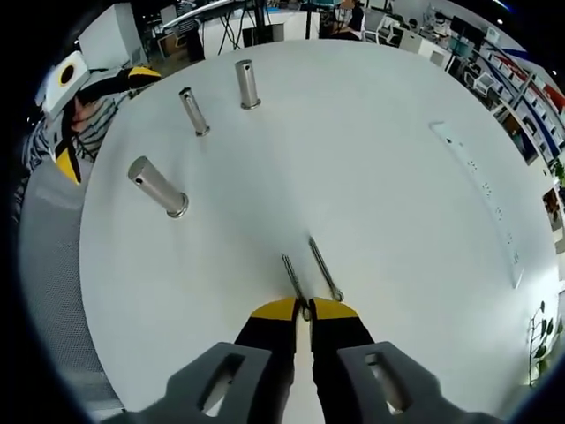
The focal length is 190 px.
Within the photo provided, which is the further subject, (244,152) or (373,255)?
(244,152)

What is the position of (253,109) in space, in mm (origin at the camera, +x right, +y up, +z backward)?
(-50, 134, -203)

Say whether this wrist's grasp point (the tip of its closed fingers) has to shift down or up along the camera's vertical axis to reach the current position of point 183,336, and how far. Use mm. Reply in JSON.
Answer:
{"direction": "down", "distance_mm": 35}

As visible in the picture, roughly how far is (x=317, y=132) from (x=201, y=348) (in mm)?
230

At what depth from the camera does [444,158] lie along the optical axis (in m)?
0.180

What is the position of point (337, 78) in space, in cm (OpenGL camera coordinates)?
(7.2, 22.9, -24.3)

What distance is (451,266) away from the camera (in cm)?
12.8

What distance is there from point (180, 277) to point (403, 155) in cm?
25.0

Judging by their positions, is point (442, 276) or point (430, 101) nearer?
point (442, 276)

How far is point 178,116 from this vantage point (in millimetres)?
209

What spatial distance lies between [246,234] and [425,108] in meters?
0.346

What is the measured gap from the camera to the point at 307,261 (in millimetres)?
134

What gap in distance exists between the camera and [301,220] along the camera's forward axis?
0.481ft

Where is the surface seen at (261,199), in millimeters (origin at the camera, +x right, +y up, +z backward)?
(-27, 14, -154)

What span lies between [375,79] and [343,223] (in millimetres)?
302

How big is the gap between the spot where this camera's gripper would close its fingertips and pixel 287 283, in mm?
17

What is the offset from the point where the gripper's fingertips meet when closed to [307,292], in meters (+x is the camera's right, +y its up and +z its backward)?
(0.006, 0.007, 0.000)

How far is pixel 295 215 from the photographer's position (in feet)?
0.487

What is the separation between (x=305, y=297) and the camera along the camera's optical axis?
0.408 ft

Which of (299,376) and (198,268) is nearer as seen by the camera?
(299,376)

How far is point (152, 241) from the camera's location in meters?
0.138

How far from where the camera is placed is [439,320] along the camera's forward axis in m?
0.110

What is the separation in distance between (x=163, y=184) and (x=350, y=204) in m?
0.154

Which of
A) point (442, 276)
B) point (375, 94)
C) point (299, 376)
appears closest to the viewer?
point (299, 376)

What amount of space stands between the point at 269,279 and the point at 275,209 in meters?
0.055

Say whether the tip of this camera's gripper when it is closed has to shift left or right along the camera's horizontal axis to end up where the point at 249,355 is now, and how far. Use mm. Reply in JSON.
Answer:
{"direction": "left", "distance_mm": 20}

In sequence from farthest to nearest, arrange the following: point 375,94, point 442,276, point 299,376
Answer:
point 375,94 → point 442,276 → point 299,376
